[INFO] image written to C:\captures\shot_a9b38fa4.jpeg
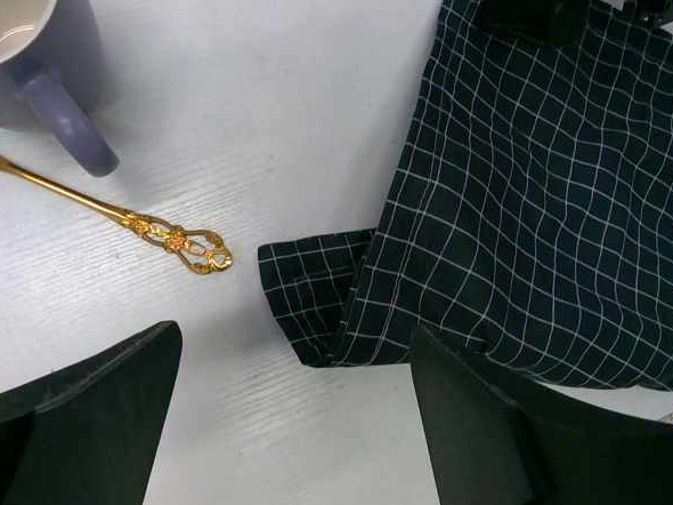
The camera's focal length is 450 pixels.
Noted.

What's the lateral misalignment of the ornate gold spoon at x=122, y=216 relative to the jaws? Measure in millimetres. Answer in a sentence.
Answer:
The lateral offset of the ornate gold spoon at x=122, y=216 from the gripper fingertips is 100 mm to the left.
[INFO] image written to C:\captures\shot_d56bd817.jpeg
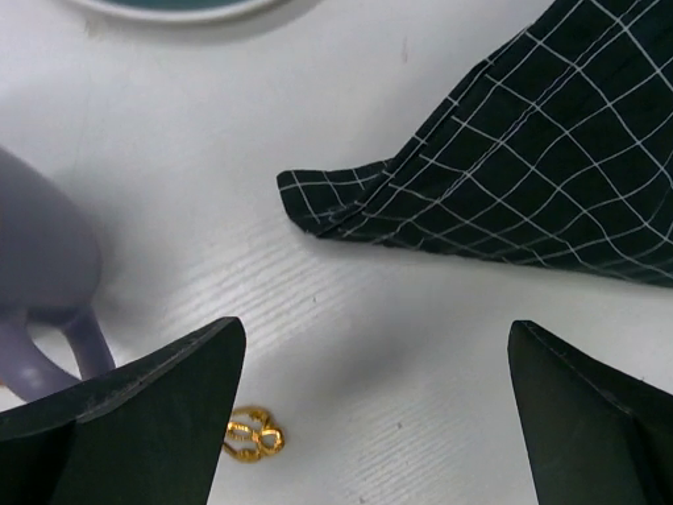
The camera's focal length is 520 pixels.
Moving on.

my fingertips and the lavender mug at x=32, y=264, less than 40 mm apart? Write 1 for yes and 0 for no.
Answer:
0
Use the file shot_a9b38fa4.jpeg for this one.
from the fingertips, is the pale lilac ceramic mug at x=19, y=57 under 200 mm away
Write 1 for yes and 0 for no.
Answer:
1
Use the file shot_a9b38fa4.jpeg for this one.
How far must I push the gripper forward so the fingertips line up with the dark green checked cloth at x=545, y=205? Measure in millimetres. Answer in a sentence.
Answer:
Moving straight along its axis, the tool tip reaches the level of the dark green checked cloth at x=545, y=205 after 137 mm.
